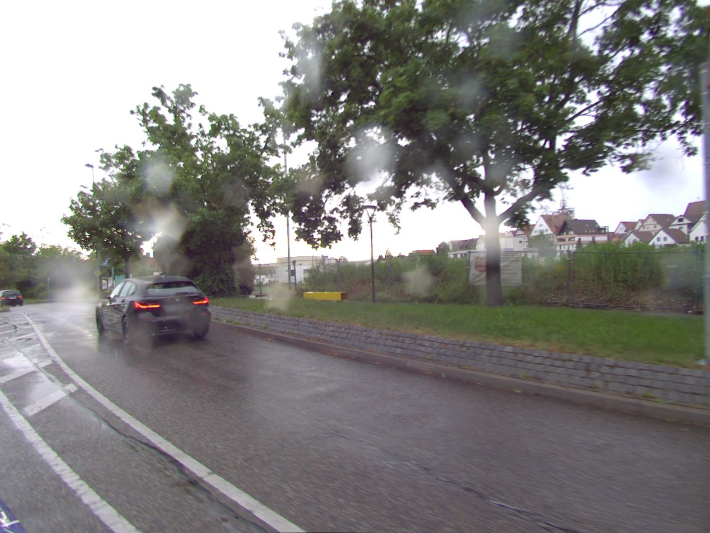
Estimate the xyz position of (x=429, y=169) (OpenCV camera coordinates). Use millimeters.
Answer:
(1443, -1851, 8811)

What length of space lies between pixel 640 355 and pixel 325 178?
779 cm

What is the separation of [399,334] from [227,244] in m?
10.1

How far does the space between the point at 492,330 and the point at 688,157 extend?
20.3 feet

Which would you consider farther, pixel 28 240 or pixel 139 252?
pixel 28 240

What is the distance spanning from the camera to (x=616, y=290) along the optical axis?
1631cm

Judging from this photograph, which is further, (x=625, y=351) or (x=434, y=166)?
(x=434, y=166)

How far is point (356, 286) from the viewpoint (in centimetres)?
2070

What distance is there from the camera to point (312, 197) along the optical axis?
10.8 meters

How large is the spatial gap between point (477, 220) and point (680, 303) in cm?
934

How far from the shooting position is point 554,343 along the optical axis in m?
6.42

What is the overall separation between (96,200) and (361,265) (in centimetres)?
1916

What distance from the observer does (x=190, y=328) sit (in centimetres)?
825

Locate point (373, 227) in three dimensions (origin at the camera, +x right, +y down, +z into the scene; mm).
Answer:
(548, -1169, 13567)

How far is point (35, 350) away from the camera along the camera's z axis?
345 inches

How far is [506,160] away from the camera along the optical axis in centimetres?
822

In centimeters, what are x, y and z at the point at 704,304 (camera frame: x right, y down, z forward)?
(1138, 120, 1531)

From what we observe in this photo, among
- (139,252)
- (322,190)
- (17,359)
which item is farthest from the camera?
(139,252)

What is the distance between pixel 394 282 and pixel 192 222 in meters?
9.18

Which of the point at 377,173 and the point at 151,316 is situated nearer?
the point at 151,316

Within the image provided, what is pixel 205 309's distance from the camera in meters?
8.68

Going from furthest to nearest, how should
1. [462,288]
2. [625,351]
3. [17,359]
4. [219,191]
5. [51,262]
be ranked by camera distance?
[51,262] → [462,288] → [219,191] → [17,359] → [625,351]

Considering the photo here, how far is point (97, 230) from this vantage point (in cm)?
2603
